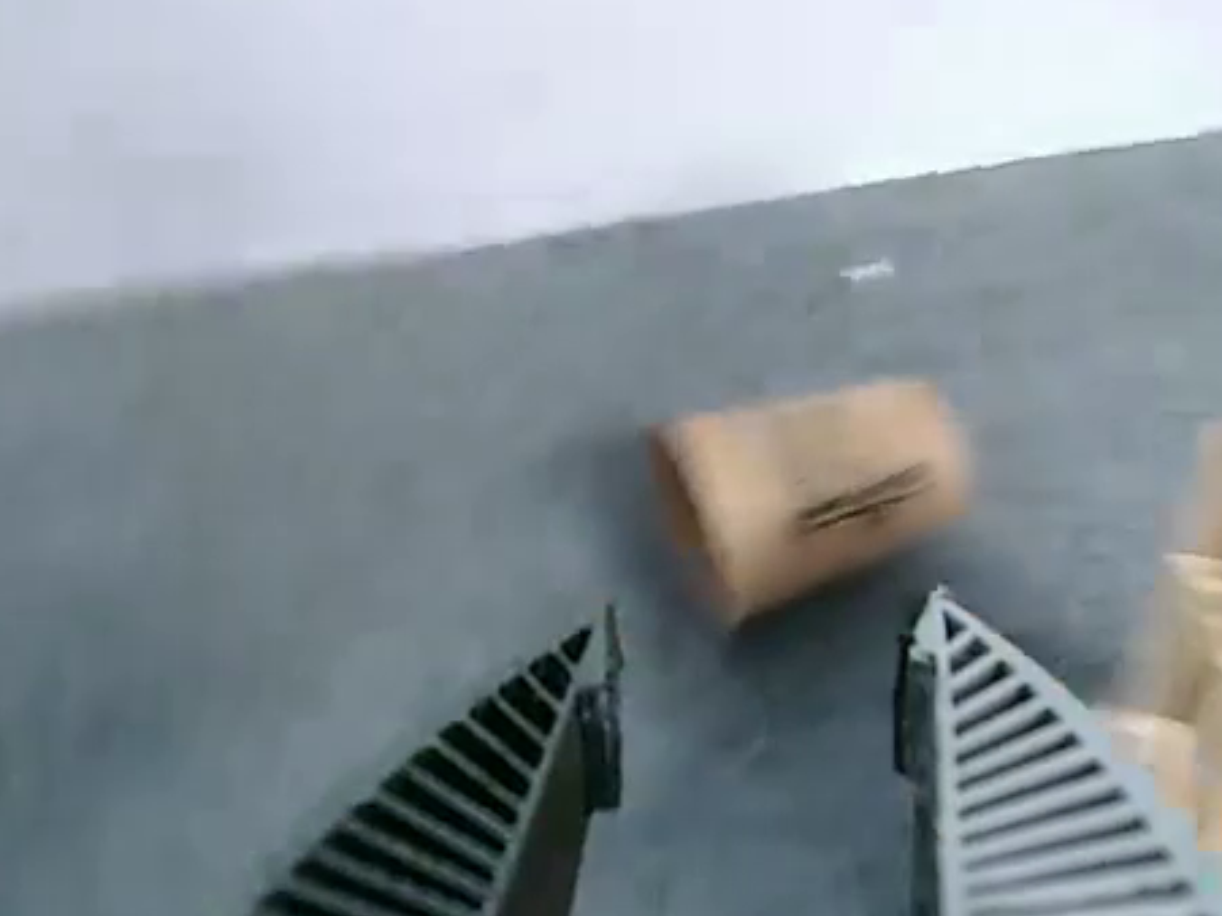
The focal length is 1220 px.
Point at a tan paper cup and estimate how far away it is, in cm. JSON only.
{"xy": [789, 494], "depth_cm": 37.0}
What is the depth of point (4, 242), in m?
0.487
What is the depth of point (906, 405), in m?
0.390
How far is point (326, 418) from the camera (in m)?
0.466
